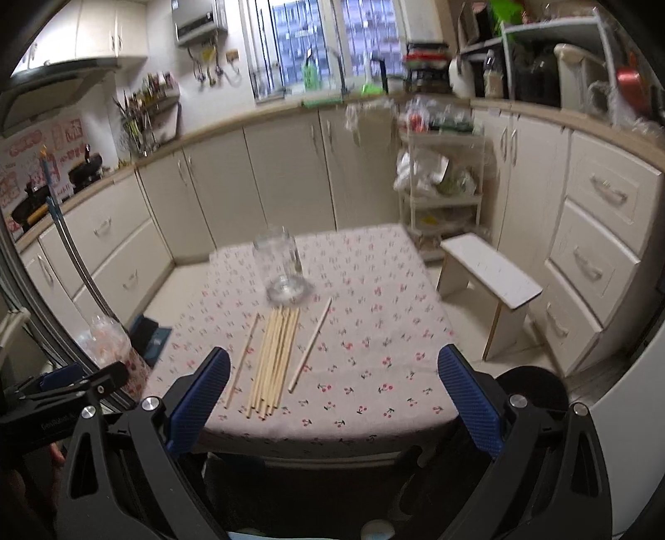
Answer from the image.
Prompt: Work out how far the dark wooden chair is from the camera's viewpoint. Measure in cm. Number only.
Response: Not found

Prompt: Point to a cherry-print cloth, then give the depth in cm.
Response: (374, 332), 38.7 cm

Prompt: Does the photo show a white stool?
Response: Yes

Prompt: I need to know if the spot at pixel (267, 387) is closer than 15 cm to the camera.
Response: No

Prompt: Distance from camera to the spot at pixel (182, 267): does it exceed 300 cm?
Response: No

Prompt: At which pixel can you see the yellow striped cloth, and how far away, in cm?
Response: No yellow striped cloth visible

